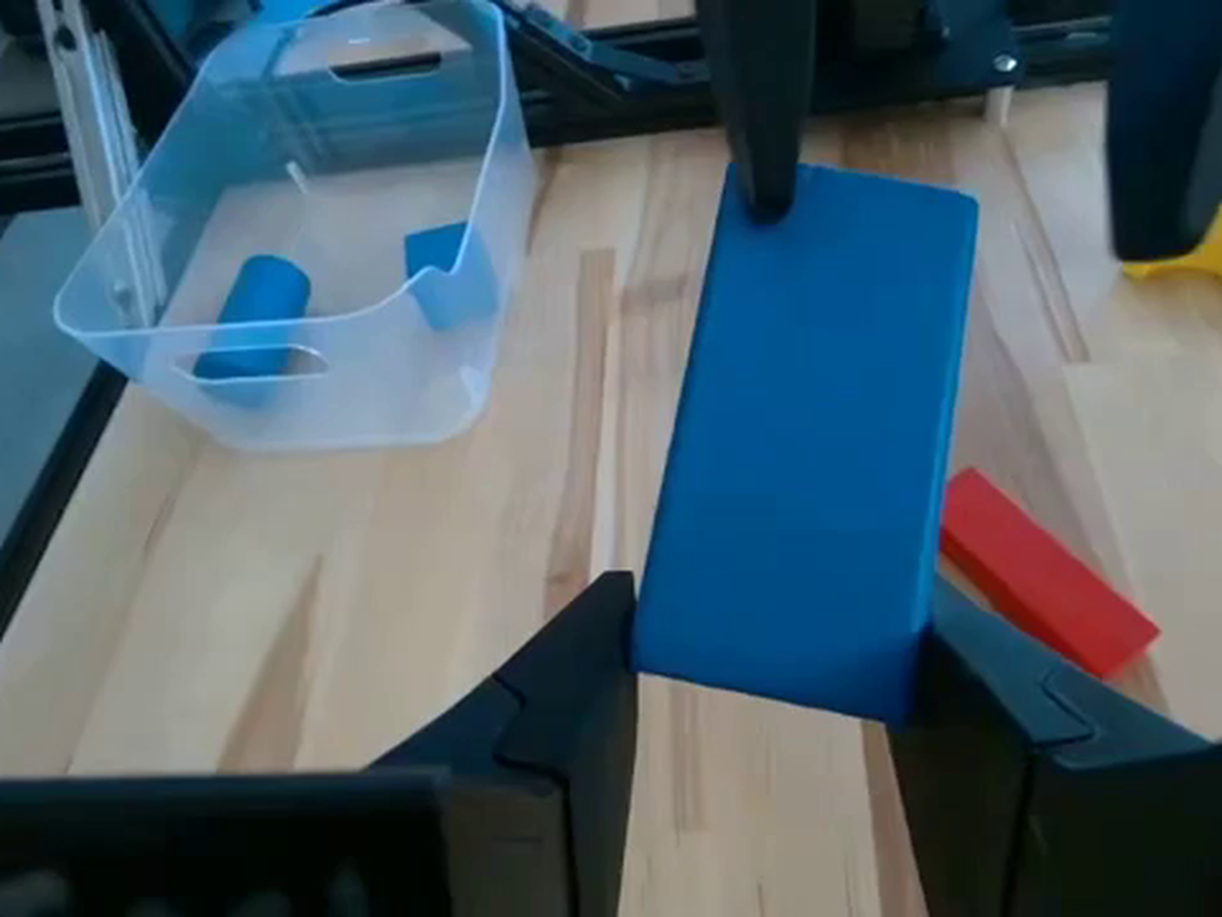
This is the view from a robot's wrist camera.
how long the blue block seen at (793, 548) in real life 5.8 centimetres.
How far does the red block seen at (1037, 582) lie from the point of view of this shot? 25.0 centimetres.
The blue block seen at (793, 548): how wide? 2.9 centimetres.
